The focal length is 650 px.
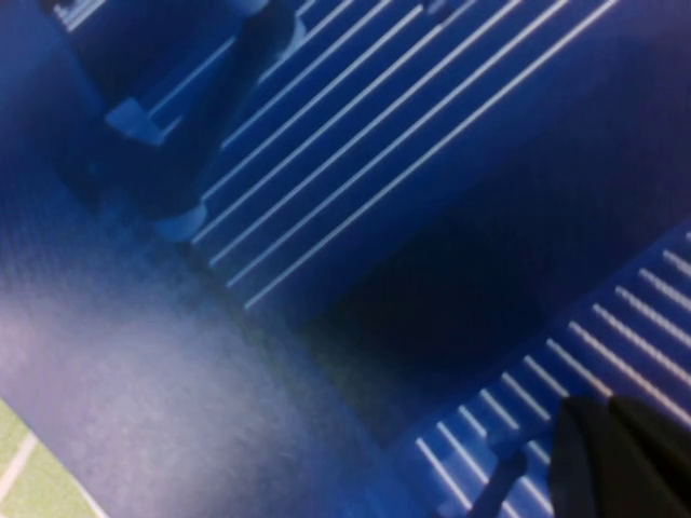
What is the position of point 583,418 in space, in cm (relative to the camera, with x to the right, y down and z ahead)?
(3.9, 2.3, 10.6)

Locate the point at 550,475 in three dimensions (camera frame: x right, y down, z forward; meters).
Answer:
(0.038, 0.037, 0.121)

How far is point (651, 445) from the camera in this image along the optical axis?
9.8cm

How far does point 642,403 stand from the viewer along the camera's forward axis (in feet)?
0.373

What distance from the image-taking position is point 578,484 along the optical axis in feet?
0.332

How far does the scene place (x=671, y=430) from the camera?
0.335 feet

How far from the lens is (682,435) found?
10.0 cm

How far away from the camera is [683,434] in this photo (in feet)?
0.329

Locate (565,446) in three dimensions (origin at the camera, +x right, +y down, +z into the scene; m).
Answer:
(0.037, 0.029, 0.111)

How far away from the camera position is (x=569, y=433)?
0.109 meters

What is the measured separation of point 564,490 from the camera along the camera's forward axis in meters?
0.111

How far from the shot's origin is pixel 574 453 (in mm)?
104
